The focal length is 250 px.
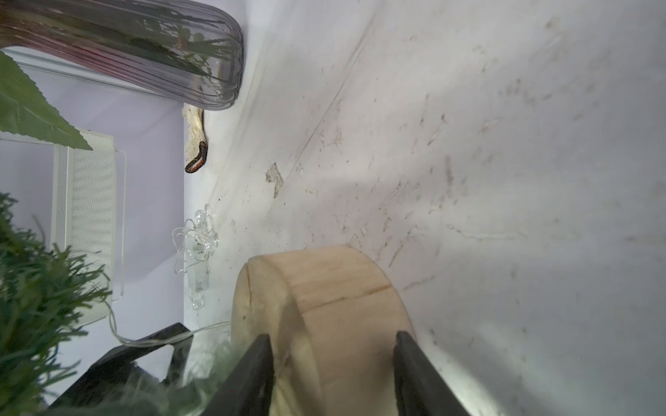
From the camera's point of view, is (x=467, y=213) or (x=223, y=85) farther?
(x=223, y=85)

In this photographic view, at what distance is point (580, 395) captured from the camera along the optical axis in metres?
0.071

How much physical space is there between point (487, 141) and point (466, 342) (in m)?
0.067

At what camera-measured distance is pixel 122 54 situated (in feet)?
0.775

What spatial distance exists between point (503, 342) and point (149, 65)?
0.339m

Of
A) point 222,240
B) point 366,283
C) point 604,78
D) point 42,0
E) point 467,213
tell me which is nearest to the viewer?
point 604,78

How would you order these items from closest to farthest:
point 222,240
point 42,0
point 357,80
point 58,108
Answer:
point 357,80 < point 42,0 < point 222,240 < point 58,108

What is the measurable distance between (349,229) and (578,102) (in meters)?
0.101

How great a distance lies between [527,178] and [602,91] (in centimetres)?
2.6

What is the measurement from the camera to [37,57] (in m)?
0.504

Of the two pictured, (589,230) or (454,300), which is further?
(454,300)

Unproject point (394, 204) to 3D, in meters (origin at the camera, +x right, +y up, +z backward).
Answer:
(0.028, 0.002, -0.119)

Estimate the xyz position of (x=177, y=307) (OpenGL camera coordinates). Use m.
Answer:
(-0.401, -0.237, -0.653)

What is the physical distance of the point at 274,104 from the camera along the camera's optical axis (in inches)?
8.62

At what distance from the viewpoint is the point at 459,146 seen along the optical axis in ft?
0.311

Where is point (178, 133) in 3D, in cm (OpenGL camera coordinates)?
(-41.4, 18.6, -67.2)

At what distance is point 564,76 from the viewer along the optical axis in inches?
2.82

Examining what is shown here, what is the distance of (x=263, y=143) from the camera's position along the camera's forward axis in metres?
0.239

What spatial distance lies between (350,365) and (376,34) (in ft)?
0.451

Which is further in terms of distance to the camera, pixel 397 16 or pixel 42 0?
pixel 42 0

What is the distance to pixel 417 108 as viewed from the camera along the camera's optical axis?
10.9 centimetres

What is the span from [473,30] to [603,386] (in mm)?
106

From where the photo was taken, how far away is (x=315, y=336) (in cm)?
8.7
